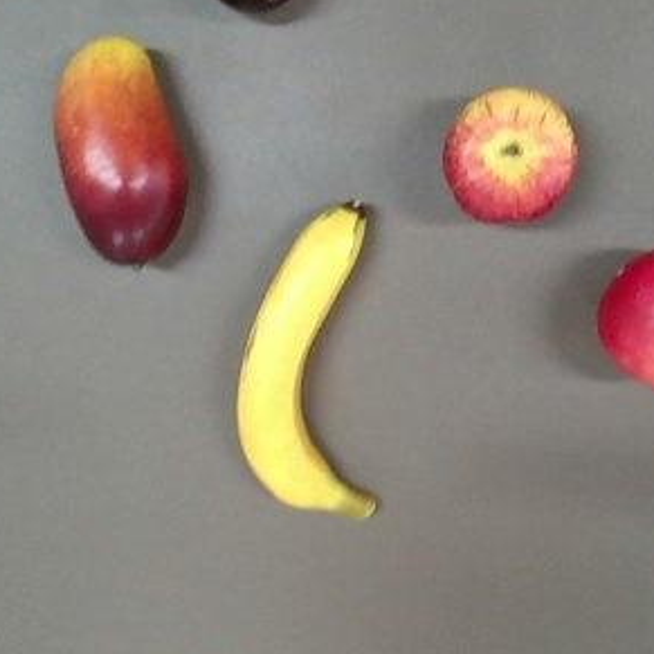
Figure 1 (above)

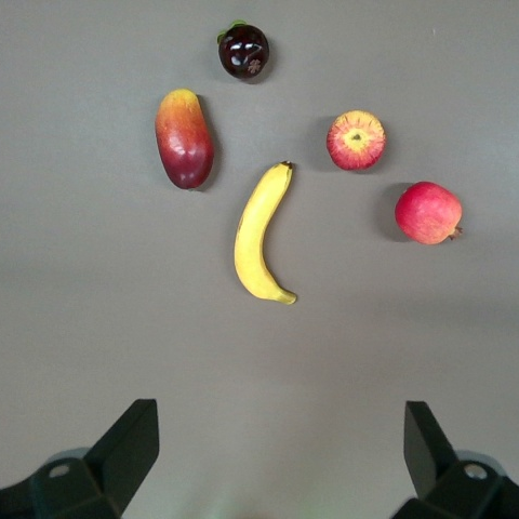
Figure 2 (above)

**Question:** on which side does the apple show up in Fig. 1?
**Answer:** right

